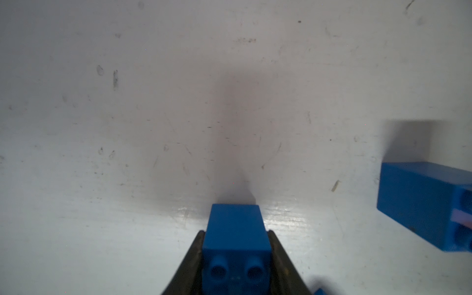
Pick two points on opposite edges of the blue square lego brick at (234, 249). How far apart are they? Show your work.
Real size ≈ 3.0 cm
Edges: (202, 249), (271, 250)
Size in the image = sqrt((271 - 202)^2 + (250 - 249)^2) = 69 px
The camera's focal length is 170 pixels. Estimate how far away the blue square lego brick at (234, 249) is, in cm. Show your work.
Distance = focal length * real size / size in the image = 170 * 3.0 / 69 = 7.4 cm
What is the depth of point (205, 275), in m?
0.07
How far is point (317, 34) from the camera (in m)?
0.10
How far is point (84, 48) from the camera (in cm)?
10.1
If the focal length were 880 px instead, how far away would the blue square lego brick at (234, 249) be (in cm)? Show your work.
Distance = focal length * real size / size in the image = 880 * 3.0 / 69 = 38.3 cm
